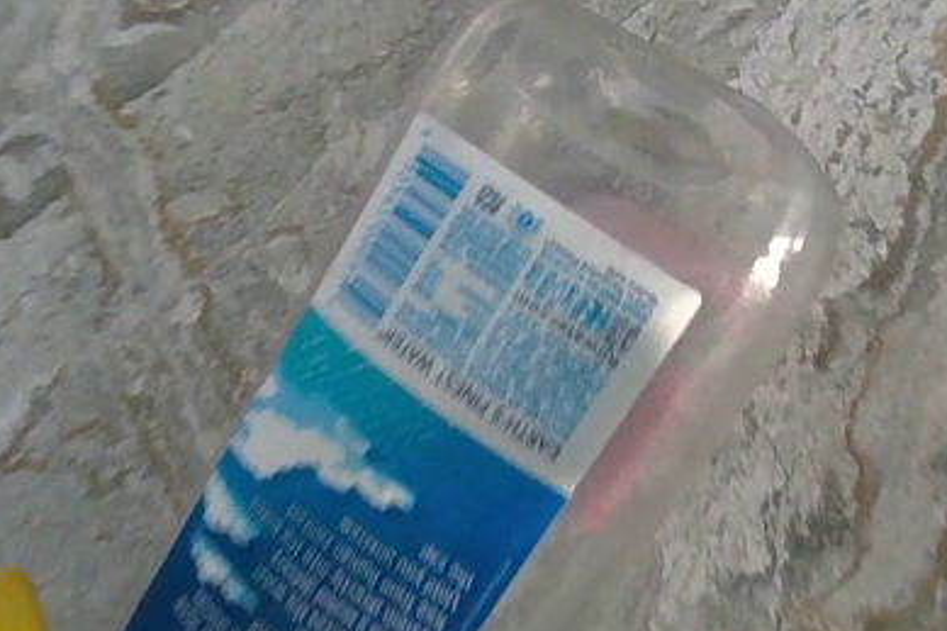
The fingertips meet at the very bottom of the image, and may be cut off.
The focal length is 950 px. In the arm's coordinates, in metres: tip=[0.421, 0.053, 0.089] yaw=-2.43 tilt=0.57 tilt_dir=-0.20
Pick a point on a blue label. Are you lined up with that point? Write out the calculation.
Blue label: pixel (427, 495)
Where the gripper would land: (568, 556)
Offset right in the picture ≈ -0.017 m
Offset up in the picture ≈ 0.006 m
Picture right, in the arm's axes = (cos(yaw), sin(yaw)) = (cos(-2.43), sin(-2.43)) = (-0.757, -0.653)
Picture up, in the arm's axes = (-sin(yaw), cos(yaw)) = (0.653, -0.757)
Move = offset right × picture right + offset up × picture up = -0.017 × (-0.757, -0.653) + 0.006 × (0.653, -0.757) = (0.017, 0.007) m
New position = tip + move = (0.421, 0.053) + (0.017, 0.007) = (0.438, 0.060) m
Distance to move = √(0.017² + 0.007²) = 0.018 m
Lined up (within 0.02 m)? 0.018 < 0.02, so yes
